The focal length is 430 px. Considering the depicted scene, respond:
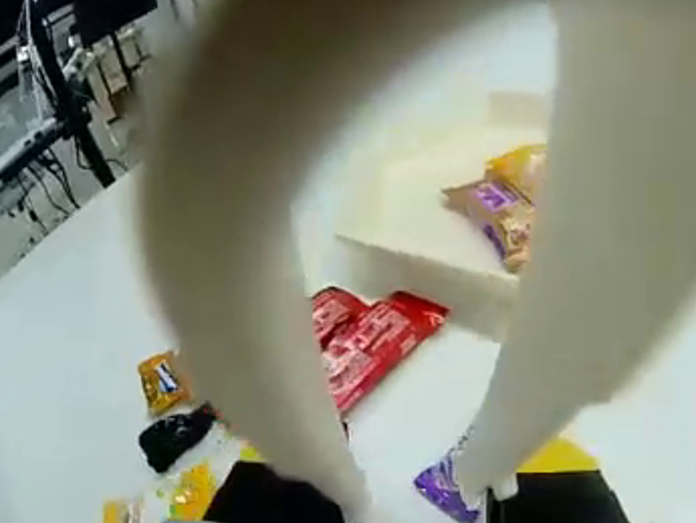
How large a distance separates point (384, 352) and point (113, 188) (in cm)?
54.1

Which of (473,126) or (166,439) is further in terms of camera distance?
(473,126)

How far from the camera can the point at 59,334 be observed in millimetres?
307

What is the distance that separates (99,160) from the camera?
2.694 feet

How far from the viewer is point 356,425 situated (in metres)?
0.174

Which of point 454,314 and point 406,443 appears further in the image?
point 454,314

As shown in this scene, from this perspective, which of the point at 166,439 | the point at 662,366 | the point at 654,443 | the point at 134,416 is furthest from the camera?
the point at 134,416

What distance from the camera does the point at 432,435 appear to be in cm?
15.9

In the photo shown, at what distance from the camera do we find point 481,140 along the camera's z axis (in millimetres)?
304

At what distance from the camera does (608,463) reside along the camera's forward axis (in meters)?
0.122

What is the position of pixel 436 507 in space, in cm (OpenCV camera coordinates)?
(2.9, 9.1, 13.5)

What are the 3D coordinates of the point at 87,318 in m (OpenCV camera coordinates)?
(-0.222, 0.050, 0.310)

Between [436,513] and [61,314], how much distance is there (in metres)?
0.361

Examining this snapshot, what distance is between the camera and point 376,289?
0.230 meters

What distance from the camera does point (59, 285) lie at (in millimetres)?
377

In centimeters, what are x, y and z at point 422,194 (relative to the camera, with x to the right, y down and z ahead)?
(4.9, -4.4, 27.6)

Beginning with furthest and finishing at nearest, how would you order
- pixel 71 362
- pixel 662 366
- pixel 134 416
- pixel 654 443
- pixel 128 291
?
pixel 128 291 > pixel 71 362 > pixel 134 416 > pixel 662 366 > pixel 654 443

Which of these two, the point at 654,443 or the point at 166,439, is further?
the point at 166,439

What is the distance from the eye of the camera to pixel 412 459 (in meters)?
0.154

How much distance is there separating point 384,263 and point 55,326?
309 millimetres

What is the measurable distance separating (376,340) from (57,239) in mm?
520

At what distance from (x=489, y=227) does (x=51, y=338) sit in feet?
1.188

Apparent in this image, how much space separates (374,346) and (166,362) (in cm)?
12.2
